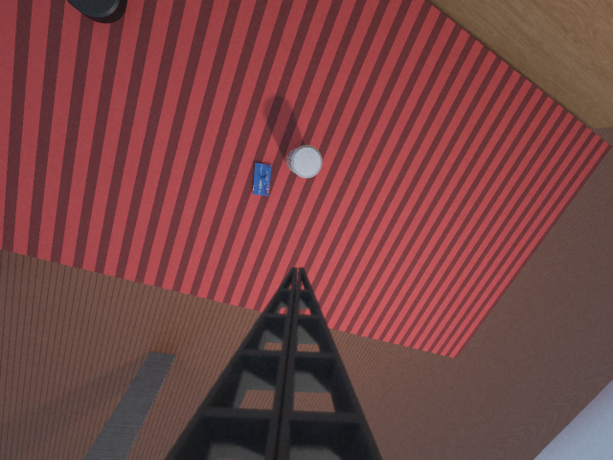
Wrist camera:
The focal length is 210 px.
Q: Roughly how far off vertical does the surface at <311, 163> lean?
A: 90°.
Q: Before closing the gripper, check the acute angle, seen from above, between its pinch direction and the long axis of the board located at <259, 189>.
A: 83°.
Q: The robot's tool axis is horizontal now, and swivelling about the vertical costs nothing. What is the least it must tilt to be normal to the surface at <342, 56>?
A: 90°.
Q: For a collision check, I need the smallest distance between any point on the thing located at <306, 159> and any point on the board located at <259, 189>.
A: 33 mm.
